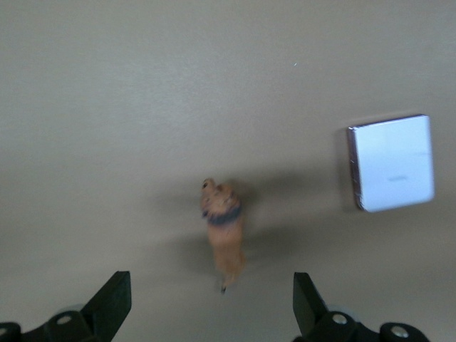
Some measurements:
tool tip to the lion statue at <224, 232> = 6.5 centimetres
